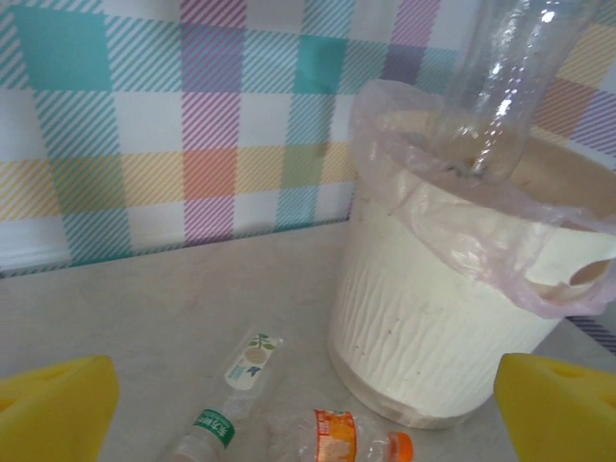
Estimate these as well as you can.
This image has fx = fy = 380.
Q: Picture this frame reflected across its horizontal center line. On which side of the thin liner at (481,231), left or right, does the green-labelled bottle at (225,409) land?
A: left
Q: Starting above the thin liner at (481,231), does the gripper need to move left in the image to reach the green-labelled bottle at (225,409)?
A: yes
